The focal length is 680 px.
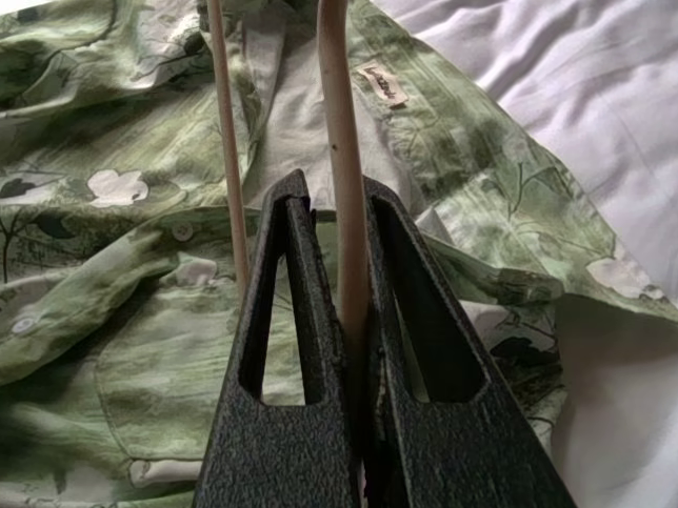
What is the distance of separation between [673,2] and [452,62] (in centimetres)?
15.7

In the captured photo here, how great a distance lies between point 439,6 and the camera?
1.616 feet

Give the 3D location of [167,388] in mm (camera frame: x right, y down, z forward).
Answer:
(-85, 66, 329)

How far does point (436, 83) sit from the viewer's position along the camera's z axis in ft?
1.399

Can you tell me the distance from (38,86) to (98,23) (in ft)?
0.257

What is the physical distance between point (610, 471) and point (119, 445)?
0.714ft

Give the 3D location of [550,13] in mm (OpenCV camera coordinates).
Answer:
(146, -169, 477)

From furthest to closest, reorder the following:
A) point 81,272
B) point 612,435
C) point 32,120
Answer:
point 32,120
point 81,272
point 612,435

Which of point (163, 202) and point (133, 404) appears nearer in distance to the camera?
point (133, 404)

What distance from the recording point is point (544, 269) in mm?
338

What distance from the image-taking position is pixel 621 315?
1.115ft

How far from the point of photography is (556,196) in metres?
0.382

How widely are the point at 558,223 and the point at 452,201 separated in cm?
5.8

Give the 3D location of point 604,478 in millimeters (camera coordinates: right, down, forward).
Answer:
(111, 94, 298)

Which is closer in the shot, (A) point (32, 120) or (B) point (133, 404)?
(B) point (133, 404)

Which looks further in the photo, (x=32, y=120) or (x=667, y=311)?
(x=32, y=120)

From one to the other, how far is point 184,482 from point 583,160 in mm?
279

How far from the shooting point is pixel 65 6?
1.626 ft

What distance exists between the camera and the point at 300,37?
0.482 m

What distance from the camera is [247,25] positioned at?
0.465 meters

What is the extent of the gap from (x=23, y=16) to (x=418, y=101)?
1.045 feet

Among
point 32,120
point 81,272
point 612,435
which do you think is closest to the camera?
point 612,435

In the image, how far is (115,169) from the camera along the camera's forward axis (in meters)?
0.427
